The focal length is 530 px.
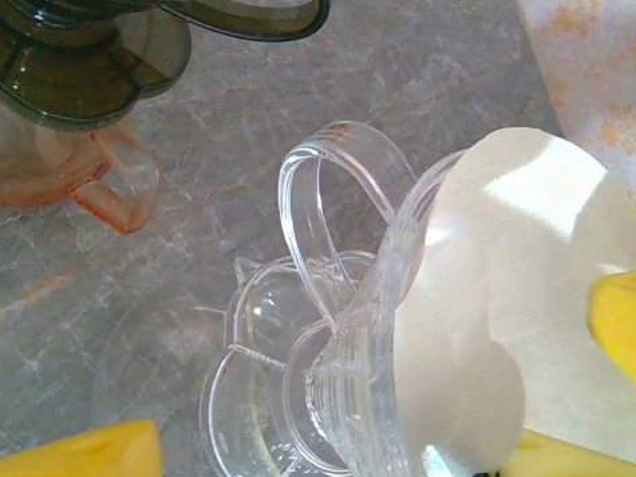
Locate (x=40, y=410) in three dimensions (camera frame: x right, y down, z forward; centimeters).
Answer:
(-11.5, 7.2, 21.2)

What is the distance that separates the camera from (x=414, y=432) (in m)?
0.08

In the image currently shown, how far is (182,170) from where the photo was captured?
28.3cm

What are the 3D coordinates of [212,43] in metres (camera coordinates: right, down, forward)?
(-0.064, -0.118, 0.318)

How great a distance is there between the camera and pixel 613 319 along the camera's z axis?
12.2 centimetres

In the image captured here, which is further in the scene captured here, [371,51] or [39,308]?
[371,51]

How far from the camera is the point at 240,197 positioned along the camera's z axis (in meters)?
0.30

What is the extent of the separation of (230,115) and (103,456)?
26.1 centimetres

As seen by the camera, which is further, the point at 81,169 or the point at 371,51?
the point at 371,51

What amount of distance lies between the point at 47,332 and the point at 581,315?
0.669 feet

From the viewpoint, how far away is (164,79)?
0.18 m

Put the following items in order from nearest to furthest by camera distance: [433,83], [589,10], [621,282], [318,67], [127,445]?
1. [127,445]
2. [621,282]
3. [318,67]
4. [433,83]
5. [589,10]

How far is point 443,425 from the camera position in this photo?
84 mm

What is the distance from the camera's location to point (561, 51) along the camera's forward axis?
24.70 inches

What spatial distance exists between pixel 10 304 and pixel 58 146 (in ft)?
0.24

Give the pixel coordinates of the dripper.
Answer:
[315, 394]

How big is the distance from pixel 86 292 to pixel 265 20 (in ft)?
0.48

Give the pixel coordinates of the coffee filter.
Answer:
(517,276)

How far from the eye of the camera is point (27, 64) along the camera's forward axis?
153mm
